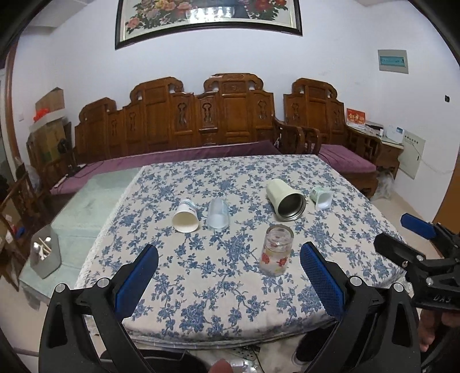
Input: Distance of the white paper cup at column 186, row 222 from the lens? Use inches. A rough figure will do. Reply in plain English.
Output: The range from the camera to the white paper cup at column 186, row 222 is 18 in.
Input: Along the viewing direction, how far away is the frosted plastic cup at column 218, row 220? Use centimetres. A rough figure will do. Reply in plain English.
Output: The range from the camera to the frosted plastic cup at column 218, row 220 is 46 cm.
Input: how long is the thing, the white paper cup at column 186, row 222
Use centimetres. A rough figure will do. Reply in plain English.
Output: The overall length of the white paper cup at column 186, row 222 works out to 10 cm.
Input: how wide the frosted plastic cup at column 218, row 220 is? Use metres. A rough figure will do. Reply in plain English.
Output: The frosted plastic cup at column 218, row 220 measures 0.06 m across.
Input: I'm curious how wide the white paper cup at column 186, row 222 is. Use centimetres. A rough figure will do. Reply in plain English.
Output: From the image, the width of the white paper cup at column 186, row 222 is estimated at 6 cm.
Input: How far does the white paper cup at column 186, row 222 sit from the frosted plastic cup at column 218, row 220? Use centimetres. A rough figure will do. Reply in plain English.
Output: distance from the frosted plastic cup at column 218, row 220 to the white paper cup at column 186, row 222 is roughly 8 cm
